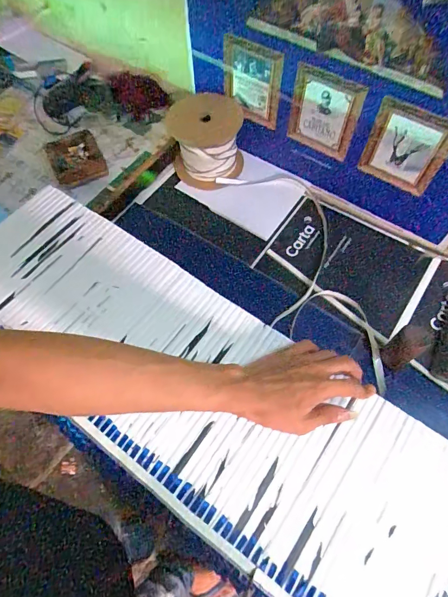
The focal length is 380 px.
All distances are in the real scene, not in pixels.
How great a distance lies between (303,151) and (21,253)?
58.1 cm

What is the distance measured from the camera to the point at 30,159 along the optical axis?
0.806 meters

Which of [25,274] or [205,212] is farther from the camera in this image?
[205,212]

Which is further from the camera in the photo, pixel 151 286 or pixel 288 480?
pixel 151 286

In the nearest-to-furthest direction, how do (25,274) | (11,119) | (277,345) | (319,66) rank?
(277,345)
(25,274)
(319,66)
(11,119)

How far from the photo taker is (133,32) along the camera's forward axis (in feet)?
3.178

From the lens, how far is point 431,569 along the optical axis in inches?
14.36

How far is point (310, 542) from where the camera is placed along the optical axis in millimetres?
373

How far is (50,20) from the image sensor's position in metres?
1.011

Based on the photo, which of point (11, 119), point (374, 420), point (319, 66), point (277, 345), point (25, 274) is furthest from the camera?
point (11, 119)

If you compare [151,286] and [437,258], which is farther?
[437,258]

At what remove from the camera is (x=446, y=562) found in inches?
14.41

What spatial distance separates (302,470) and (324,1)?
66.0cm

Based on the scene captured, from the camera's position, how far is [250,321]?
0.491 meters

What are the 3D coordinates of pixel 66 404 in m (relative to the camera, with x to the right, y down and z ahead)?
(-0.143, 0.096, 0.342)

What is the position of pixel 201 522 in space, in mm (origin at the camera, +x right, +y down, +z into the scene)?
(-23, 228, 382)

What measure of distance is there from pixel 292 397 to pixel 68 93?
3.175ft

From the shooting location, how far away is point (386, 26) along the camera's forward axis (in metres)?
0.549

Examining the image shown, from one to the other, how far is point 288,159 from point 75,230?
19.42 inches

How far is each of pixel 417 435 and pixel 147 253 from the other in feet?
1.349

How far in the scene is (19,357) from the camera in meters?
0.310

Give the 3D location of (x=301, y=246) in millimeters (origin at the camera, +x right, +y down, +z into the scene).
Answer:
(157, -107, 765)

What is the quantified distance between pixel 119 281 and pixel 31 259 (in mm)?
141
